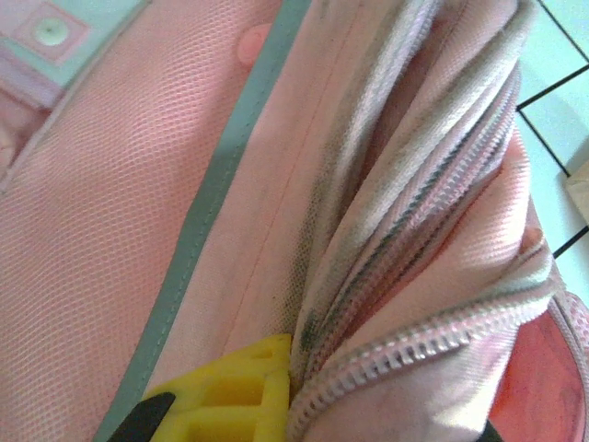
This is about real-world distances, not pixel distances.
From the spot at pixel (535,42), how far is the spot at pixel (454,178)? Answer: 31.3 cm
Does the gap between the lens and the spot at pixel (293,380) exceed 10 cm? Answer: no
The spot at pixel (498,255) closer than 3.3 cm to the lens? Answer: no
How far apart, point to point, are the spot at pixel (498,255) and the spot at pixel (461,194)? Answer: 1.5 cm
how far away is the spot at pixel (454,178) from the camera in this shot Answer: 7.7 cm
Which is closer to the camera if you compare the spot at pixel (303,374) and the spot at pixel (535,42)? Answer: the spot at pixel (303,374)
